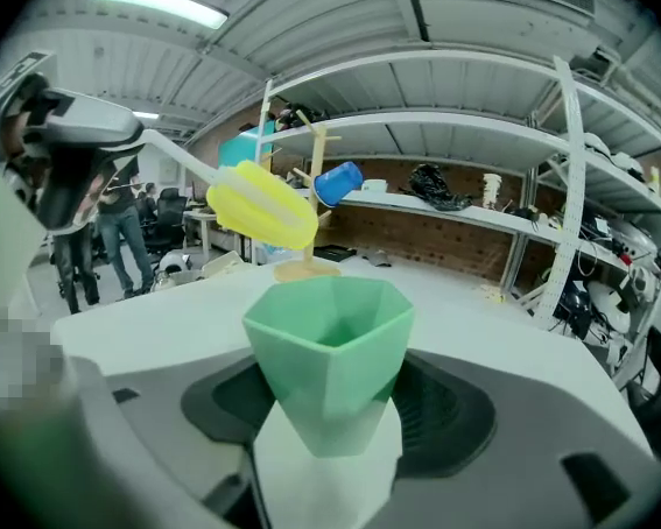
> Please estimate how far point (271, 279) lies from point (400, 164). (Unit: mm) No need to be exact.
1428
> Please estimate how far point (237, 141) lies from point (475, 270). (Unit: mm) No need to be exact.
2712
> Please estimate how far point (441, 282) lies from point (344, 133). (Unit: mm) No need to be exact.
1105
> Figure out the depth difference between point (197, 191) and the closer point (237, 141)
(Unit: mm) No need to be exact.
1846
> Point (475, 270) or point (271, 279): which one is farther away from the camera?
point (475, 270)
> Find the depth of point (344, 133). (Unit: mm) No need to be exact.
972
> Let me know the depth of point (400, 164). (Unit: mm) No need to be exact.
1277
> What depth would a depth sensor at the camera report for point (441, 282), in mm? No need to be exact.
919
